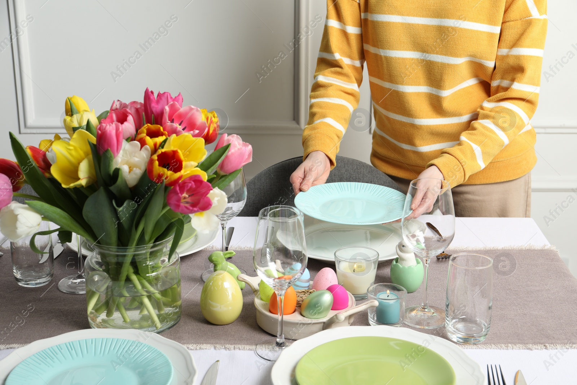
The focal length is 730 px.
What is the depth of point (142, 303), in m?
1.041
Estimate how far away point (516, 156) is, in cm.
176.9
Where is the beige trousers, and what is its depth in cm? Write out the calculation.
Location: (489, 198)
Edges: (391, 178), (529, 200)
Size in pixels = sqrt((529 - 391)**2 + (200 - 178)**2) = 140 px
Physical size ~ 34.8 cm
Depth = focal length * physical size / size in pixels = 730 * 34.8 / 140 = 181.5 cm
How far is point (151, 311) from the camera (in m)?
1.043
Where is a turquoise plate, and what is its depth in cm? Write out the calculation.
Location: (352, 202)
Edges: (294, 200), (402, 205)
Size in pixels = sqrt((402 - 294)**2 + (205 - 200)**2) = 108 px
Physical size ~ 21.3 cm
Depth = focal length * physical size / size in pixels = 730 * 21.3 / 108 = 144.0 cm
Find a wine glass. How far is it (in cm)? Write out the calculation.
Location: (277, 261)
Edges: (272, 359), (281, 205)
Size in pixels = sqrt((281 - 272)**2 + (359 - 205)**2) = 154 px
Physical size ~ 20.8 cm
Depth = focal length * physical size / size in pixels = 730 * 20.8 / 154 = 98.6 cm
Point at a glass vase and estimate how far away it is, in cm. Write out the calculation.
Location: (134, 287)
Edges: (86, 285), (180, 289)
Size in pixels = sqrt((180 - 86)**2 + (289 - 285)**2) = 94 px
Physical size ~ 13.3 cm
Depth = focal length * physical size / size in pixels = 730 * 13.3 / 94 = 103.3 cm
